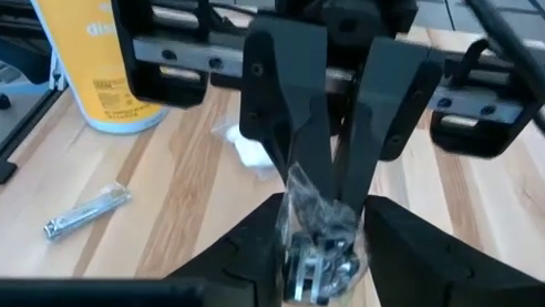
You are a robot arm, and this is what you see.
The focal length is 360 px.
### Distance of the spot at pixel column 377, row 270 from the lens?
Approx. 92 millimeters

### I'd like the distance from the camera to the spot at pixel column 377, row 63.
Approx. 130 millimeters

### Can you tell me whether the spot at pixel column 214, row 37 or the spot at pixel column 496, row 44 is closer to the camera?
The spot at pixel column 496, row 44

### Tell me which of the spot at pixel column 543, row 36 and the spot at pixel column 435, row 176 is more distant from the lens.
The spot at pixel column 543, row 36

### I want to know how far the spot at pixel column 477, row 163 is from the camera.
Approx. 441 millimeters

### The spot at pixel column 435, row 176 is how far from the spot at pixel column 377, row 270?
Approx. 374 millimeters

### Estimate the true distance between the spot at pixel column 496, row 44 and the spot at pixel column 543, row 36.
Approx. 3238 millimeters

